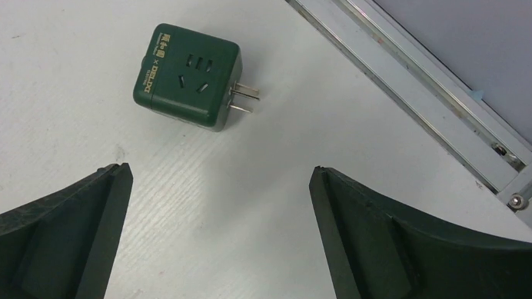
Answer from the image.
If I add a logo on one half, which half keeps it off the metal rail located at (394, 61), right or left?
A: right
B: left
B
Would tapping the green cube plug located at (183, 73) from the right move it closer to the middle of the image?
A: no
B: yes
A
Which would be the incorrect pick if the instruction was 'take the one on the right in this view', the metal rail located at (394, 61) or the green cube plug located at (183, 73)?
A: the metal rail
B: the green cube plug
B
